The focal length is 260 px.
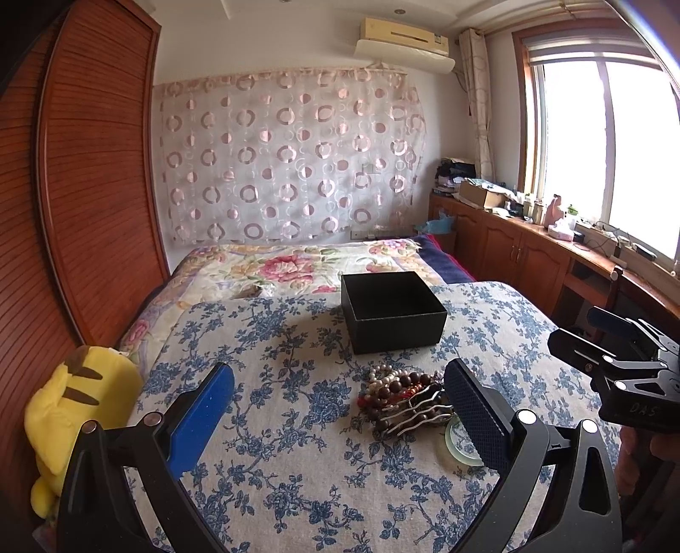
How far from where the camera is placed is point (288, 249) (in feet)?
4.814

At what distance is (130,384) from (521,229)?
1.883 m

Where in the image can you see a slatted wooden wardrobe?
(85, 170)

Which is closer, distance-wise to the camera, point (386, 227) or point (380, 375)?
point (380, 375)

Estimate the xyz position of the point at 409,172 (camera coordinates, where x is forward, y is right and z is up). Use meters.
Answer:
(2.080, 0.617, 1.033)

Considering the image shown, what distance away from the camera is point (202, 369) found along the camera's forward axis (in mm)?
306

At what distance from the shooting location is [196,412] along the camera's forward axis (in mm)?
73

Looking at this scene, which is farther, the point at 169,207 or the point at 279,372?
the point at 169,207

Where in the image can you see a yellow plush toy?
(76,408)

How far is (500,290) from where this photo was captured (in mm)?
494

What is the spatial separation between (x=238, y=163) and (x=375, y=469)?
2.162m

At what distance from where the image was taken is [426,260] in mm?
1373

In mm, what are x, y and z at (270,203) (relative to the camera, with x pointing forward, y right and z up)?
(2023, -574, 705)

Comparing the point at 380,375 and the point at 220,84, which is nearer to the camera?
the point at 380,375

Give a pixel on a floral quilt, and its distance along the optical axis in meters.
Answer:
[296,265], 1.296 meters

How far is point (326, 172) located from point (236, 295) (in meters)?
1.413

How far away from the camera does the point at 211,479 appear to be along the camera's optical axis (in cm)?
17.6

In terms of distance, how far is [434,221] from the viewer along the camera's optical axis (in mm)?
1881

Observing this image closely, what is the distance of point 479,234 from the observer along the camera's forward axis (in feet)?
5.467

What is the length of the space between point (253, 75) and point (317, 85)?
529 mm
